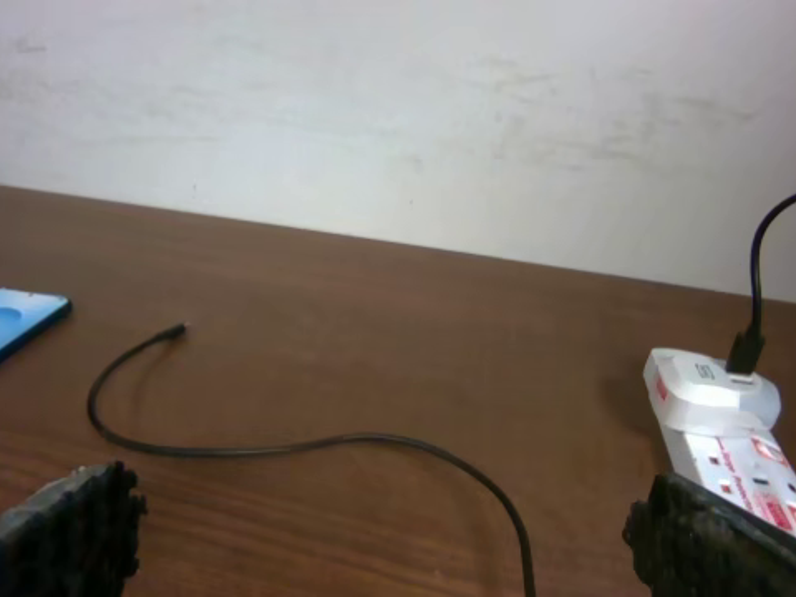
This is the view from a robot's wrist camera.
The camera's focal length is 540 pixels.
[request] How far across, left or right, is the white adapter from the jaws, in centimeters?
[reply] right by 19.8
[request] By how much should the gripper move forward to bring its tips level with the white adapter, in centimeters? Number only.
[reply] 20.1
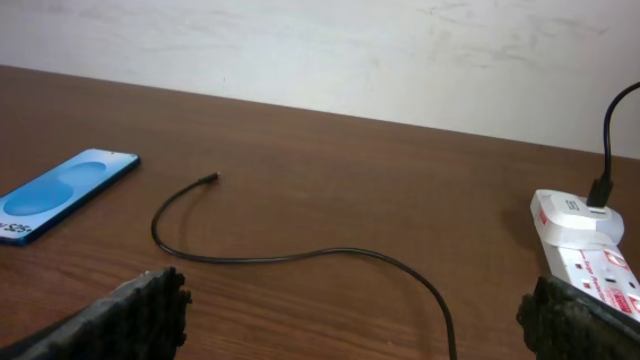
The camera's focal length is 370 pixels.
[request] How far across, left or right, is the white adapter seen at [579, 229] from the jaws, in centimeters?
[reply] right by 19.8
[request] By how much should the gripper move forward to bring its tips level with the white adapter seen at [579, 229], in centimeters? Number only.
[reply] 20.2
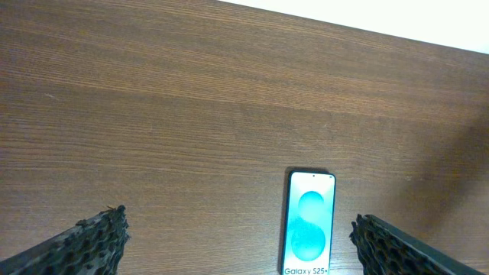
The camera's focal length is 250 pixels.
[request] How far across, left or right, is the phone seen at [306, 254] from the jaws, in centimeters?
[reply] right by 9.1
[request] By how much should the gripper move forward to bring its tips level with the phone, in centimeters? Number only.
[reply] 18.0
